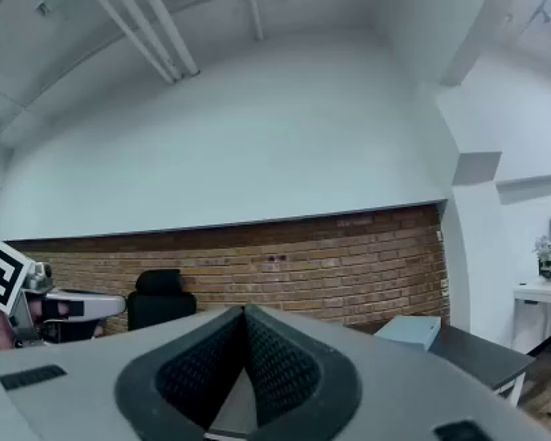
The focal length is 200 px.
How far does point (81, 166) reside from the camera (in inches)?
53.75

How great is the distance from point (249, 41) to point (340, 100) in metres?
1.025

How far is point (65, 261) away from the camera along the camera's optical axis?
1367 mm

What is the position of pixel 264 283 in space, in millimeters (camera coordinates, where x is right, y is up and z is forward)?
(-65, -381, 1216)

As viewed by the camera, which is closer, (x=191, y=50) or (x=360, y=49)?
(x=360, y=49)

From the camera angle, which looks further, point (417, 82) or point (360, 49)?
point (360, 49)

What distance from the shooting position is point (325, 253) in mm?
1218

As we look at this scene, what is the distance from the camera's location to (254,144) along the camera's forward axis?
1230 mm

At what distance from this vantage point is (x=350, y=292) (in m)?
1.165

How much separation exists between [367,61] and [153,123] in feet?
5.793

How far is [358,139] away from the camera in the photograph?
1181 mm

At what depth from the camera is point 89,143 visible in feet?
4.596

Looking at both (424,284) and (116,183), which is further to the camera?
(116,183)

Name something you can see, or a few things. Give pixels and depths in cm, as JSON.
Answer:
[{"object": "light blue box", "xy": [407, 334], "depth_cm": 74.8}]

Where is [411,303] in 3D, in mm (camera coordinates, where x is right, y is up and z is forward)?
(841, -506, 1116)

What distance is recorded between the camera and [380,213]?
122.9 centimetres

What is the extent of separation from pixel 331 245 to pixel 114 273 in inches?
63.85

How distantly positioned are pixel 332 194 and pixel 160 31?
66.83 inches
